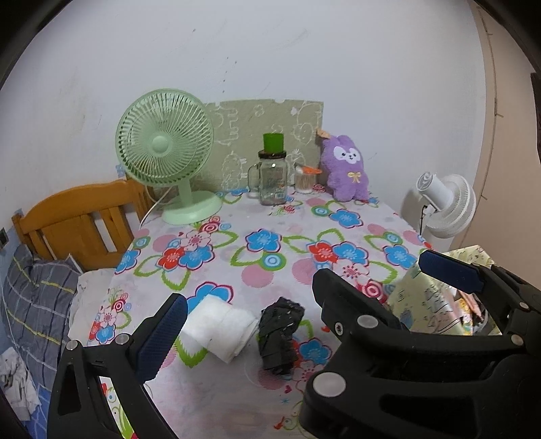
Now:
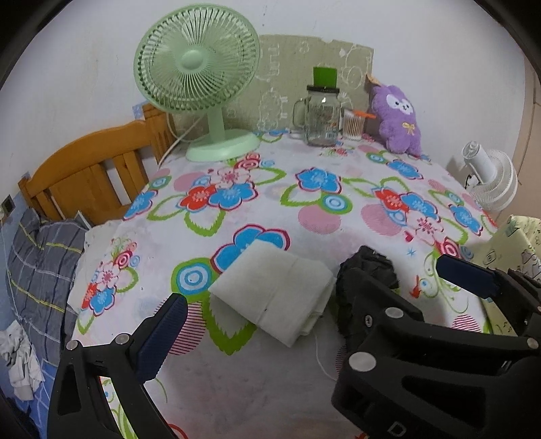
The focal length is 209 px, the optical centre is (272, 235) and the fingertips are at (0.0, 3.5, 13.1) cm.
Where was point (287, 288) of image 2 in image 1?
[224, 326]
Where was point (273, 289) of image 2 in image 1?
[215, 327]
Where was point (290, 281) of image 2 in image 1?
[225, 322]
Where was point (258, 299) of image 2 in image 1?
[207, 332]
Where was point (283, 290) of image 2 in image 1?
[221, 328]
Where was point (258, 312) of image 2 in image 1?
[207, 341]
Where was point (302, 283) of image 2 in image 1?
[232, 324]
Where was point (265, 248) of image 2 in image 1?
[213, 300]
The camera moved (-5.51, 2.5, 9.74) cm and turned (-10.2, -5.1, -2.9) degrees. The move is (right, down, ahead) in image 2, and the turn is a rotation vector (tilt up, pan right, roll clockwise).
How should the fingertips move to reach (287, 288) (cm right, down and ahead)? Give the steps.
Same point in image 1: (224, 326)
Lens distortion: too large to triangulate
Depth ≈ 16.0 cm
Right of the camera = (x − centre x) × depth ÷ focal length = (287 − 272) × 16.0 ÷ 209 = 1.1 cm
Down from the camera = (y − centre y) × depth ÷ focal length = (288 − 235) × 16.0 ÷ 209 = 4.1 cm
Offset = (right, down, depth) − fingertips = (1.1, 4.1, 16.0) − (0.0, 3.5, 13.1) = (1.1, 0.6, 2.9) cm
If I closed now, would that point be between the fingertips? no
